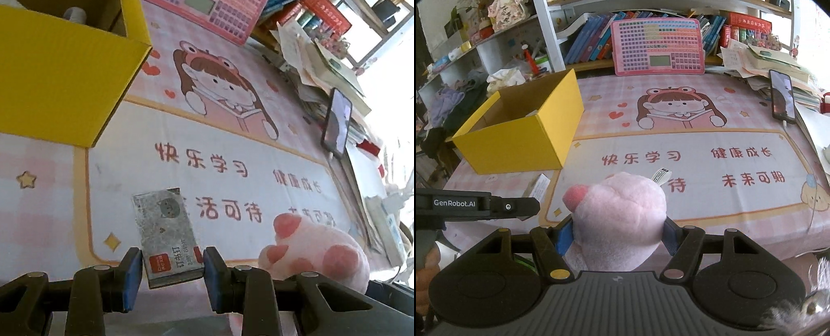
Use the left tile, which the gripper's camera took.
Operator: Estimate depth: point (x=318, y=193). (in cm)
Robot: 51.1 centimetres.
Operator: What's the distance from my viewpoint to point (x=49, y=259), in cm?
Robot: 18.8 centimetres.
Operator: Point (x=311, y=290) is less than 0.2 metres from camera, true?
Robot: Yes.
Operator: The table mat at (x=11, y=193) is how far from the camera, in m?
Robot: 0.194 metres.
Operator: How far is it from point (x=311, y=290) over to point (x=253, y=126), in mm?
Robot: 426 millimetres.
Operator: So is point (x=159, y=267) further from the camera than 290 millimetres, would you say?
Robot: No.
